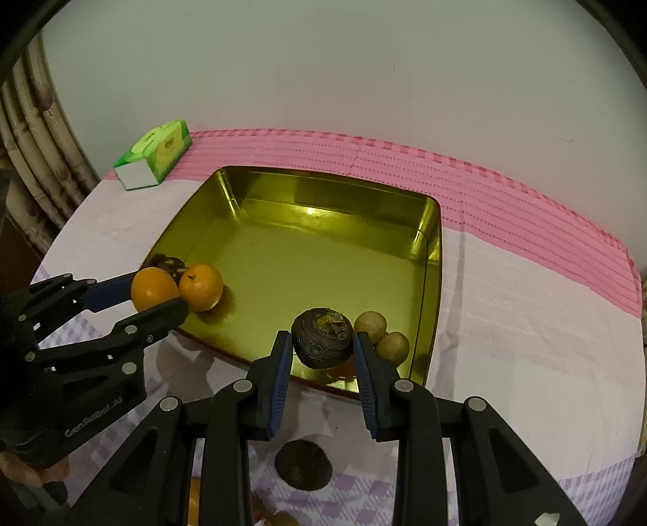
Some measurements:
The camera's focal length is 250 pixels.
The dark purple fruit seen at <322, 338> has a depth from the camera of 11.8 centimetres.
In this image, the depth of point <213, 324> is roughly 20.2 centimetres.
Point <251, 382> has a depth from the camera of 8.0 centimetres.
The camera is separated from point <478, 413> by 5.9 centimetres.
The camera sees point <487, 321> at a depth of 18.9 centimetres.
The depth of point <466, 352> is 17.6 centimetres.
